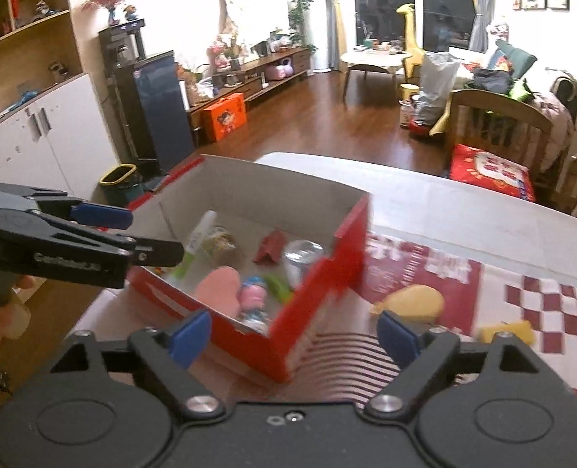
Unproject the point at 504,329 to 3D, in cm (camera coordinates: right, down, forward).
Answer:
(23.6, 10.3, 27.1)

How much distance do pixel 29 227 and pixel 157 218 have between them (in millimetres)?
319

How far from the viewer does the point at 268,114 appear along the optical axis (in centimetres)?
303.6

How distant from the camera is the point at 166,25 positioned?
6.948 feet

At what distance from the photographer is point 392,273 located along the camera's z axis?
39.3cm

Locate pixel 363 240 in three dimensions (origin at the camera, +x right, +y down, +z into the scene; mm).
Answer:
(91, 8, 374)

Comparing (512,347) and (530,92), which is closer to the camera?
(512,347)

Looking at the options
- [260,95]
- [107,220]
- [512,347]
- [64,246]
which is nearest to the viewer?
[512,347]

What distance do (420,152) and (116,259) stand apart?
2.391 metres

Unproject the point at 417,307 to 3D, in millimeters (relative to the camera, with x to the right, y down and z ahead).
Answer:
(147, 83, 327)

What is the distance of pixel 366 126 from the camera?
2.607 metres

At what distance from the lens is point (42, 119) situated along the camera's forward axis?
4.193 feet

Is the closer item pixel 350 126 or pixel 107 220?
pixel 107 220

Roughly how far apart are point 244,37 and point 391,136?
1994mm

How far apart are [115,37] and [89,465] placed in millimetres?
2539

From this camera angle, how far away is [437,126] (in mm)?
1794

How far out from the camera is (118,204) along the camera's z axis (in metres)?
1.817

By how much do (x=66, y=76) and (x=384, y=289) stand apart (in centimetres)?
228.1

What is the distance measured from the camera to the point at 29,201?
15.8cm

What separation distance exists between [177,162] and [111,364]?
2495 mm

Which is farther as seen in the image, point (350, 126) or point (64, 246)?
point (350, 126)

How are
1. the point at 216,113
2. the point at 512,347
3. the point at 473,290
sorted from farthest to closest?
1. the point at 216,113
2. the point at 473,290
3. the point at 512,347

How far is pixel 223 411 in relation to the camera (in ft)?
0.177
